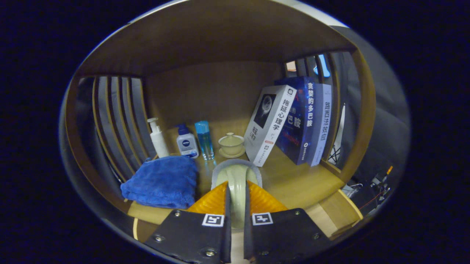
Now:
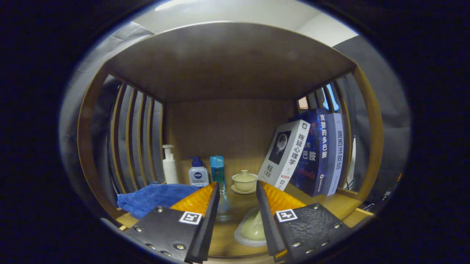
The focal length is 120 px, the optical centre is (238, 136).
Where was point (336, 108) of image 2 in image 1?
[326, 75]
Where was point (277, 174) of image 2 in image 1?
[261, 138]
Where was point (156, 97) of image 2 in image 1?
[133, 75]
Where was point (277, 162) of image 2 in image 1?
[262, 126]
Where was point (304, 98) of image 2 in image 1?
[292, 62]
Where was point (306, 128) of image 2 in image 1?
[292, 94]
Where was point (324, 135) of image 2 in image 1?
[310, 104]
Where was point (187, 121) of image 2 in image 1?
[168, 90]
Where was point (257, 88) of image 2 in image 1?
[241, 50]
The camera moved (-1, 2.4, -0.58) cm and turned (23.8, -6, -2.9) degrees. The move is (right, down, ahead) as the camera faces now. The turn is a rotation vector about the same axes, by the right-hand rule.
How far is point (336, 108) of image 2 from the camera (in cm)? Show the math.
Same point in image 1: (326, 75)
Lens distortion: too large to triangulate
Depth ≈ 54.7 cm
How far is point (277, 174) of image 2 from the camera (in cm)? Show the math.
Same point in image 1: (261, 138)
Lens distortion: too large to triangulate
Depth ≈ 28.1 cm
